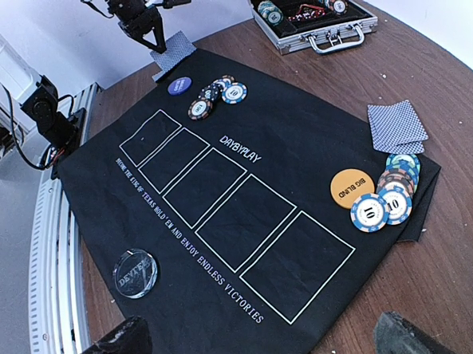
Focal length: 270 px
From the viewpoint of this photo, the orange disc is 0.283 meters away.
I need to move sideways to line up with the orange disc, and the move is 0.100 meters right.
